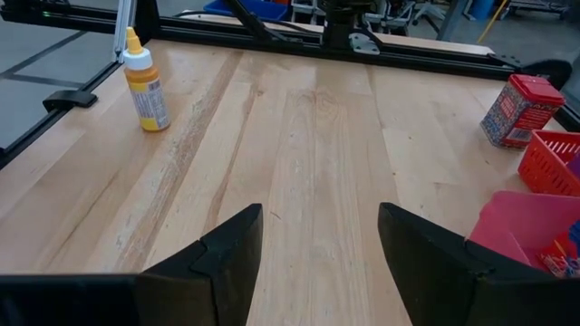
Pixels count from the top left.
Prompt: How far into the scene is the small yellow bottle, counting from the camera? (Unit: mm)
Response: 314

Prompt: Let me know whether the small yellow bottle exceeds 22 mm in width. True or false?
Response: true

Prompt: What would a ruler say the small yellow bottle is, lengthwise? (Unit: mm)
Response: 115

